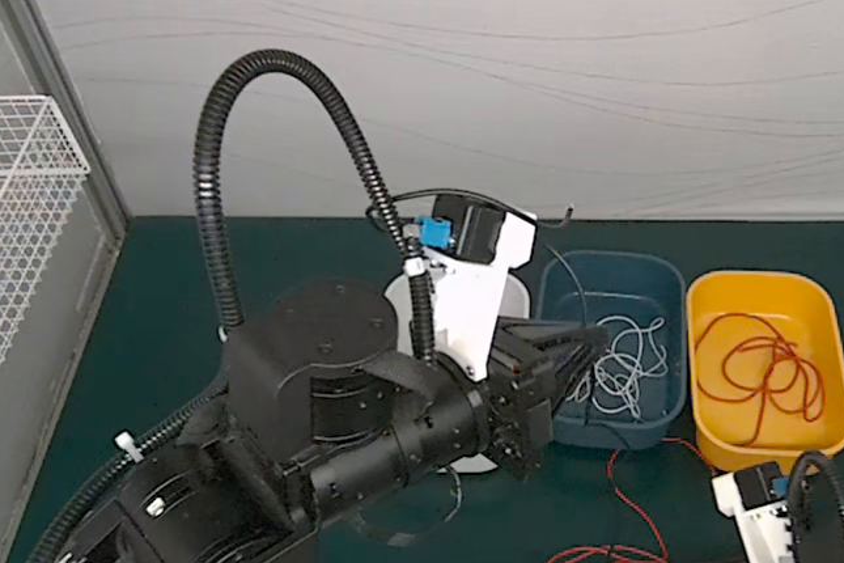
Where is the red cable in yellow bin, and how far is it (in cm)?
(739, 355), 109.8 cm
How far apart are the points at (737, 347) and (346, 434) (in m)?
0.74
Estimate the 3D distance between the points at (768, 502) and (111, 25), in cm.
84.9
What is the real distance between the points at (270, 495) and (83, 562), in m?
0.08
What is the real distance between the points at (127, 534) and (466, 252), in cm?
20.1
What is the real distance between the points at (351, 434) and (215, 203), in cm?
11.9
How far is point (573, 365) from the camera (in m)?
0.56
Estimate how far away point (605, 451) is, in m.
1.01
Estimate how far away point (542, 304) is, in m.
1.06
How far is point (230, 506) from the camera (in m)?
0.43
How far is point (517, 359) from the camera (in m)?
0.50
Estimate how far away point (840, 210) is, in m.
1.27
